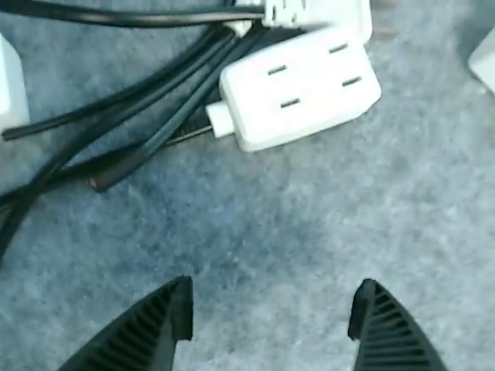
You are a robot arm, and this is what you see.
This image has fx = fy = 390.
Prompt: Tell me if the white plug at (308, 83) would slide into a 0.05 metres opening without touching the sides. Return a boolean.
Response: True

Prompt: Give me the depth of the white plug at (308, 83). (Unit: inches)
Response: 5.2

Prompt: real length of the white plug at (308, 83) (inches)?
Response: 2.2

